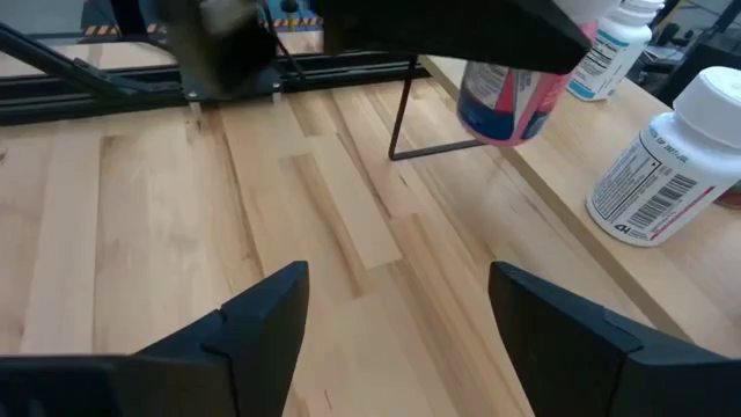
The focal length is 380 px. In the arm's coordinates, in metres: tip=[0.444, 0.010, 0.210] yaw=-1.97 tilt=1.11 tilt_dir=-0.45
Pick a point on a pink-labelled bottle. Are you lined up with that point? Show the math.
Pink-labelled bottle: pixel (507, 97)
Going straight down, the gripper lands: below the image
Offset right in the image ~ 0.037 m
Offset up in the image ~ 0.059 m
Image right, in the arm's axes = (cos(yaw), sin(yaw)) = (cos(-1.97), sin(-1.97)) = (-0.389, -0.921)
Image up, in the arm's axes = (-sin(yaw), cos(yaw)) = (0.921, -0.389)
Move = offset right * image right + offset up * image up = 0.037 * (-0.389, -0.921) + 0.059 * (0.921, -0.389) = (0.040, -0.057) m
New position = tip + move = (0.444, 0.010) + (0.040, -0.057) = (0.484, -0.047) m
Distance to move = sqrt(0.040**2 + (-0.057)**2) = 0.070 m
Lined up (within 0.02 m)? 0.070 >= 0.02, so no
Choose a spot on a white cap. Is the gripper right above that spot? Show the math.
White cap: pixel (709, 102)
Going straight down, the gripper lands: below the image
Offset right in the image ~ 0.147 m
Offset up in the image ~ 0.094 m
Image right, in the arm's axes = (cos(yaw), sin(yaw)) = (cos(-1.97), sin(-1.97)) = (-0.389, -0.921)
Image up, in the arm's axes = (-sin(yaw), cos(yaw)) = (0.921, -0.389)
Move = offset right * image right + offset up * image up = 0.147 * (-0.389, -0.921) + 0.094 * (0.921, -0.389) = (0.029, -0.172) m
New position = tip + move = (0.444, 0.010) + (0.029, -0.172) = (0.473, -0.162) m
Distance to move = sqrt(0.029**2 + (-0.172)**2) = 0.174 m
Lined up (within 0.02 m)? 0.174 >= 0.02, so no
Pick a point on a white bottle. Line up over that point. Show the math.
White bottle: pixel (677, 167)
Going straight down, the gripper lands: below the image
Offset right in the image ~ 0.147 m
Offset up in the image ~ 0.083 m
Image right, in the arm's axes = (cos(yaw), sin(yaw)) = (cos(-1.97), sin(-1.97)) = (-0.389, -0.921)
Image up, in the arm's axes = (-sin(yaw), cos(yaw)) = (0.921, -0.389)
Move = offset right * image right + offset up * image up = 0.147 * (-0.389, -0.921) + 0.083 * (0.921, -0.389) = (0.019, -0.168) m
New position = tip + move = (0.444, 0.010) + (0.019, -0.168) = (0.463, -0.158) m
Distance to move = sqrt(0.019**2 + (-0.168)**2) = 0.169 m
Lined up to begin with (within 0.02 m)? 0.169 >= 0.02, so no
